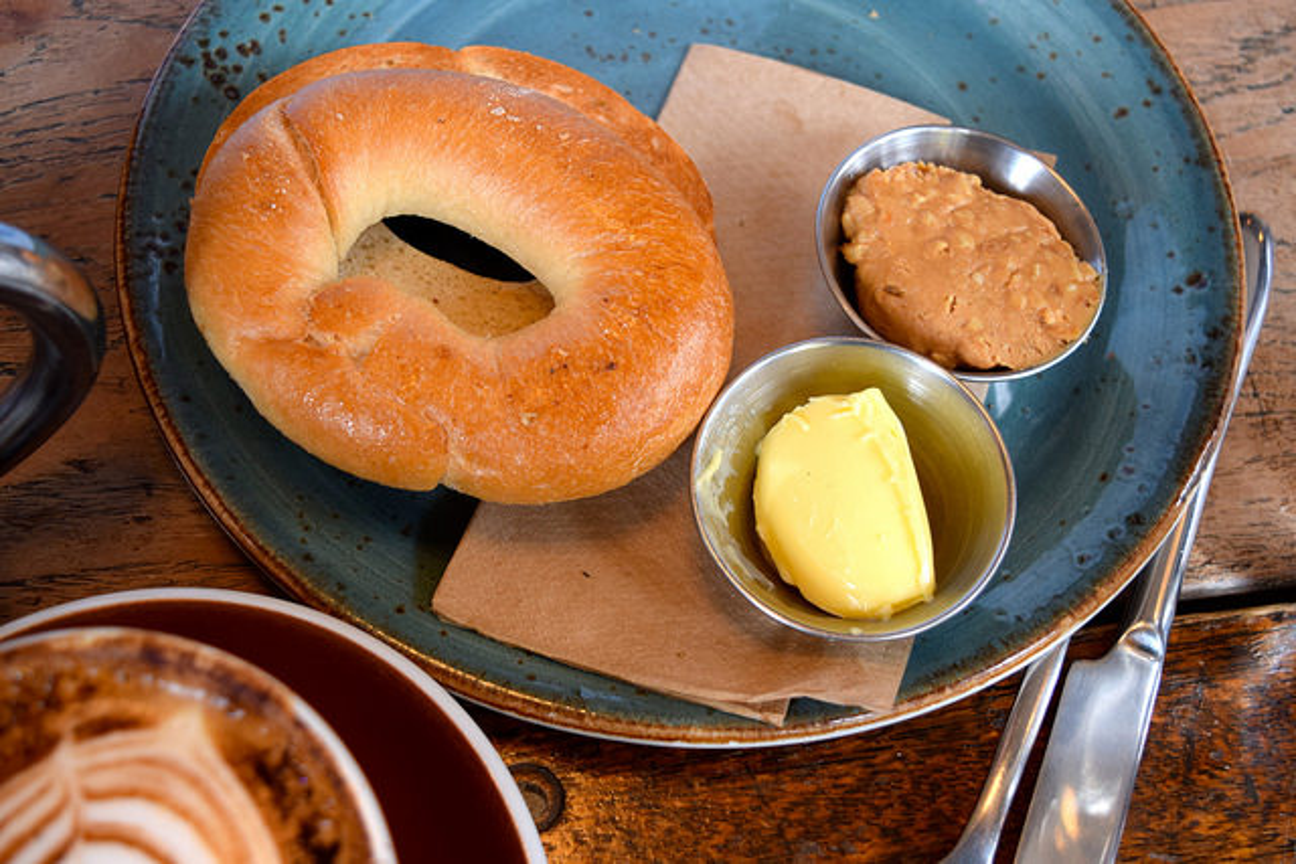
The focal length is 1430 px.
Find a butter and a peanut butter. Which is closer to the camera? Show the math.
Butter: pixel (845, 506), depth ≈ 27.1 cm
Peanut butter: pixel (962, 270), depth ≈ 30.3 cm
Compare the depths: 27.1 < 30.3
Answer: butter
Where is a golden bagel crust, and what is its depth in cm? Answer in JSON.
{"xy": [399, 342], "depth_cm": 26.6}
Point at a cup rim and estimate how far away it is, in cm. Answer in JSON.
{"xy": [871, 624], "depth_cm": 27.0}
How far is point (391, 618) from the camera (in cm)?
27.2
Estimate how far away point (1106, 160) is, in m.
0.333
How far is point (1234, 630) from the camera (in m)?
0.296
